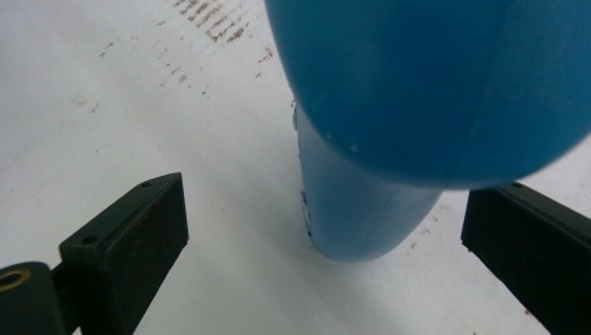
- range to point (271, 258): 17 centimetres
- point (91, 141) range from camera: 21 centimetres
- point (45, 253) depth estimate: 18 centimetres
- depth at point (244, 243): 18 centimetres
